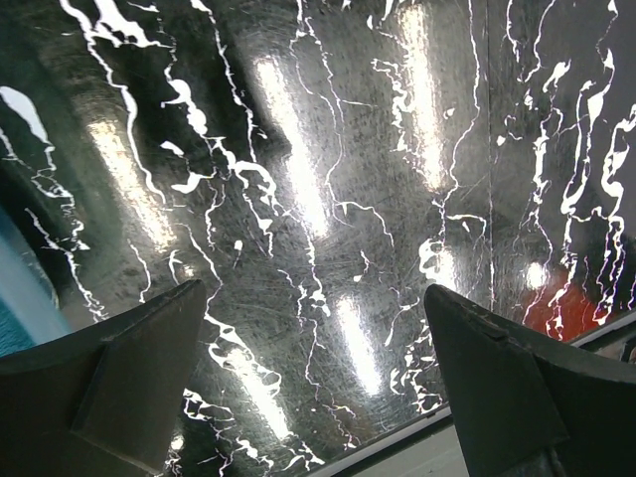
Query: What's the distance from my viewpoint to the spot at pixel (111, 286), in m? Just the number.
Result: 0.224
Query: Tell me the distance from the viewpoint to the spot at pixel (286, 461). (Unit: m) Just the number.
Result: 0.353
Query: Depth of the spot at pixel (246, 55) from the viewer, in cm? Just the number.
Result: 19.1
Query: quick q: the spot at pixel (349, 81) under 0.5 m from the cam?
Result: Yep
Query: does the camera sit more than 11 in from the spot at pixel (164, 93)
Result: Nope
